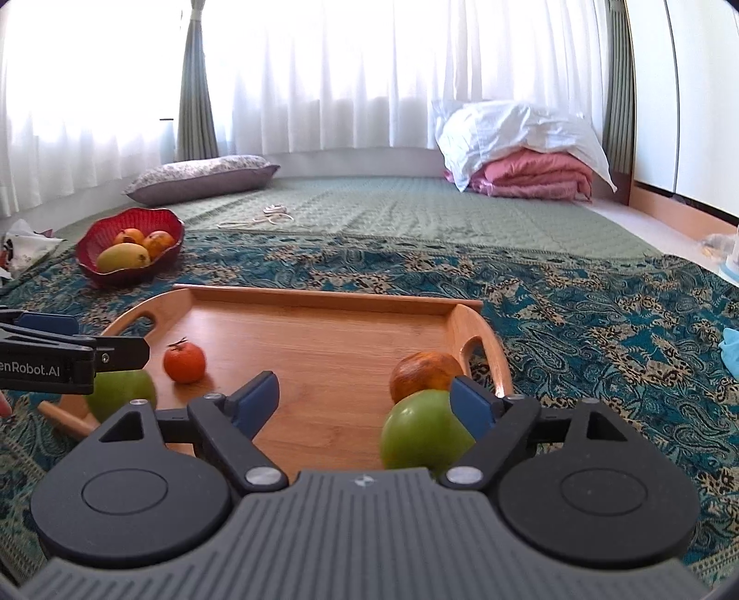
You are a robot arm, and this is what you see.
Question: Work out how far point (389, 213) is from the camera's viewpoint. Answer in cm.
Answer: 90.6cm.

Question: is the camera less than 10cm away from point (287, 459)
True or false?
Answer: False.

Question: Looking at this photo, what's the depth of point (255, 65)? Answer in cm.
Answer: 146.6cm.

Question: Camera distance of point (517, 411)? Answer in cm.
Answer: 8.2cm.

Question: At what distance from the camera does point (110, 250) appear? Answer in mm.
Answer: 463mm.

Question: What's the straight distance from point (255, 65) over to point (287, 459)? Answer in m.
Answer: 1.901m.

